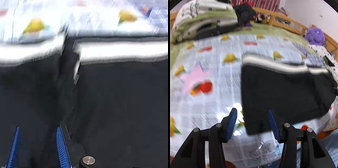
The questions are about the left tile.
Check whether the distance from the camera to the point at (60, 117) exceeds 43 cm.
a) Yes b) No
b
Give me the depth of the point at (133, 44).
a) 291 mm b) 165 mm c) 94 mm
a
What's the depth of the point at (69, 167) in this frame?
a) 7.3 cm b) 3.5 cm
a
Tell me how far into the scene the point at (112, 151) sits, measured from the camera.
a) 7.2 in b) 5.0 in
a
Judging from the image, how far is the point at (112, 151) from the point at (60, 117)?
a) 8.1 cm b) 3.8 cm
a
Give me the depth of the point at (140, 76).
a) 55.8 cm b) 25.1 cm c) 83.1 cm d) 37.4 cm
b
